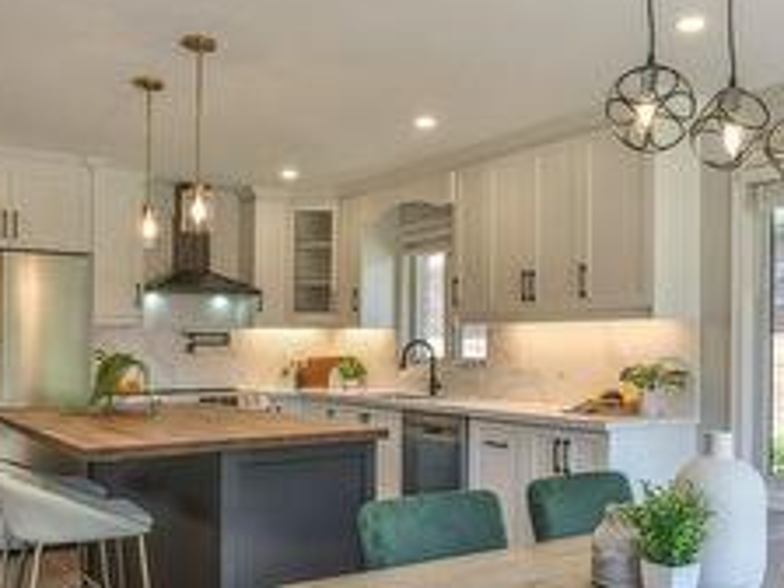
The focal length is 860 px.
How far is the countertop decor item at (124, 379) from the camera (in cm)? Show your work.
Opposite edges: (93, 379), (150, 378)
Actual span: about 26.6 cm
Span in pixels = sqrt((150 - 93)^2 + (379 - 378)^2) = 57 px
Distance from the camera = focal length * actual span / span in pixels = 860 * 26.6 / 57 = 401.3 cm
